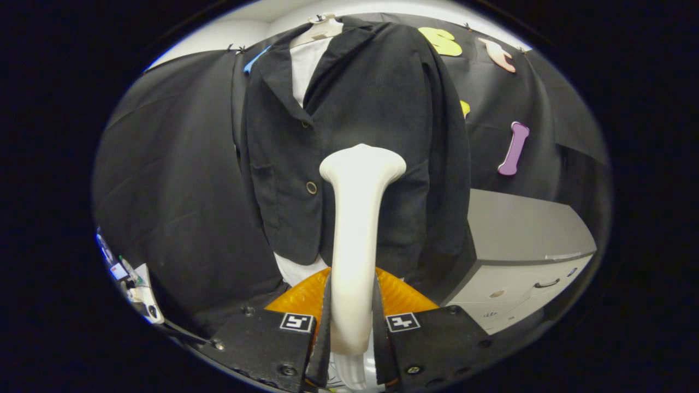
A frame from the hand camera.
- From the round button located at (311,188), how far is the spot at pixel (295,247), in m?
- Around 0.134 m, point to point.
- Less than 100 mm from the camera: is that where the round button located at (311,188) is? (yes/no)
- no
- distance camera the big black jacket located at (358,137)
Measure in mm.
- The depth is 234 mm.
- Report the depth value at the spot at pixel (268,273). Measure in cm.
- Close to 117.3 cm.
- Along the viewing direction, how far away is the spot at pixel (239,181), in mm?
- 845 mm or so.
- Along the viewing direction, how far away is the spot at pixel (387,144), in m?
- That's 0.223 m.
